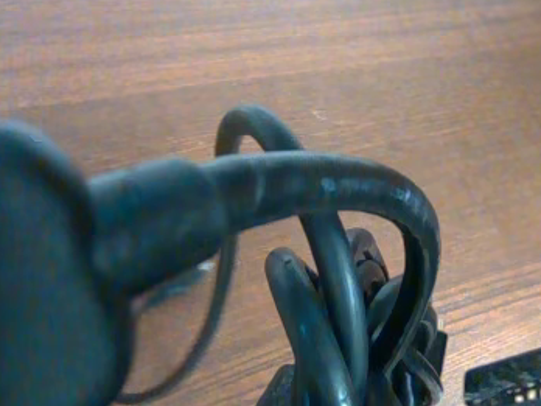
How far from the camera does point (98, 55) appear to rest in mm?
452

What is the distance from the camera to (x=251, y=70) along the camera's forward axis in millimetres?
475

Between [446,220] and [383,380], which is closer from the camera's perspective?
[383,380]

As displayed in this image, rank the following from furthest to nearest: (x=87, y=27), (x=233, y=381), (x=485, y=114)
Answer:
(x=485, y=114) → (x=87, y=27) → (x=233, y=381)

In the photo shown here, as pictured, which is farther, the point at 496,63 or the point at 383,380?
the point at 496,63

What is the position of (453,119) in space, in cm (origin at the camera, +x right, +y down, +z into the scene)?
(18.6, -8.6, 49.5)

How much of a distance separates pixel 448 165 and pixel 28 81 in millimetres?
363

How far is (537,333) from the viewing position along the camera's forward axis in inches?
15.52

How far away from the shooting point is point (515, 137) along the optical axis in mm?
500

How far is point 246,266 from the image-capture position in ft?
1.250

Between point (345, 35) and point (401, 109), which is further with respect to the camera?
point (345, 35)

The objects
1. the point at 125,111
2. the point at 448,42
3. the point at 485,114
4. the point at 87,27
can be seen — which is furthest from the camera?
the point at 448,42

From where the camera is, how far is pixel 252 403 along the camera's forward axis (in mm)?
334

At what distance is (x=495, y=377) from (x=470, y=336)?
210 millimetres

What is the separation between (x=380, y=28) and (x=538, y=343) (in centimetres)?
35.5

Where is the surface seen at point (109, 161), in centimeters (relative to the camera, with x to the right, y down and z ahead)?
(-12.0, -3.2, 40.5)

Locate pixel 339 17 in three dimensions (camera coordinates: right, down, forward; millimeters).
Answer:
(75, -196, 534)

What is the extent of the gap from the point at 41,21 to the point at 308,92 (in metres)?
0.233

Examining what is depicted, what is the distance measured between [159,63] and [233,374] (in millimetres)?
273

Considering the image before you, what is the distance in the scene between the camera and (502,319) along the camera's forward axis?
0.395 m

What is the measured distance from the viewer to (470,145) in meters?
0.482

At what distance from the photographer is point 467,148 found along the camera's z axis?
1.574 ft

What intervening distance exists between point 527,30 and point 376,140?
303 mm
